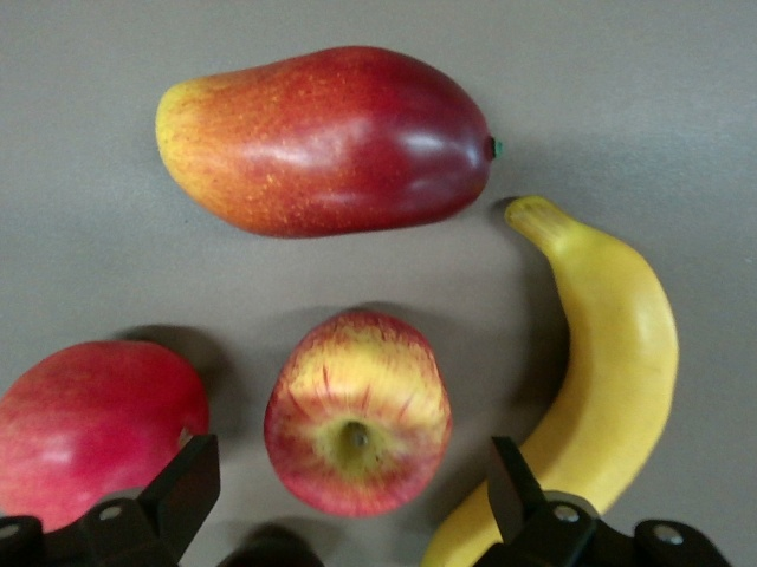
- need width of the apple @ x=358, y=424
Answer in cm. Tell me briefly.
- Side to side, the width of the apple @ x=358, y=424 is about 6 centimeters.
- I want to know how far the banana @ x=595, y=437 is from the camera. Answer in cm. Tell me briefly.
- The banana @ x=595, y=437 appears at a camera distance of 18 centimeters.
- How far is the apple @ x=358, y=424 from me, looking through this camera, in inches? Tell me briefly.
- From the lens, the apple @ x=358, y=424 is about 7 inches away.
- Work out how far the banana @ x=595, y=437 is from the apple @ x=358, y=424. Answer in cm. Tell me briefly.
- The segment joining the banana @ x=595, y=437 and the apple @ x=358, y=424 has a length of 10 centimeters.
